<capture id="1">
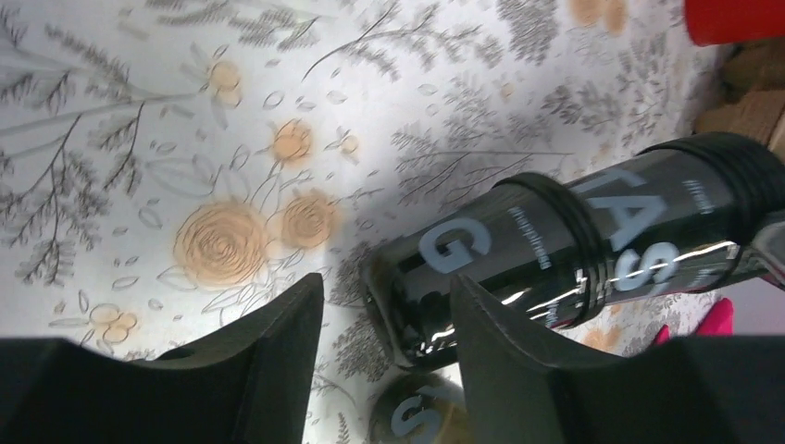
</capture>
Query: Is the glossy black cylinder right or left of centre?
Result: right
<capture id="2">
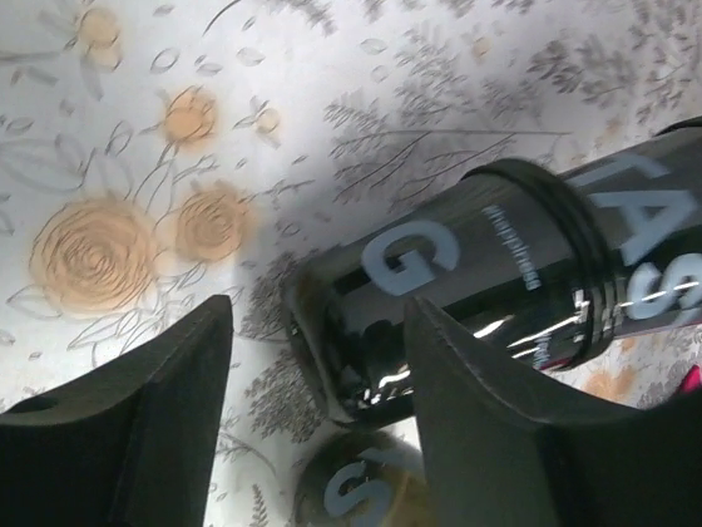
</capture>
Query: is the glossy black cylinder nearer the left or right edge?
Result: right
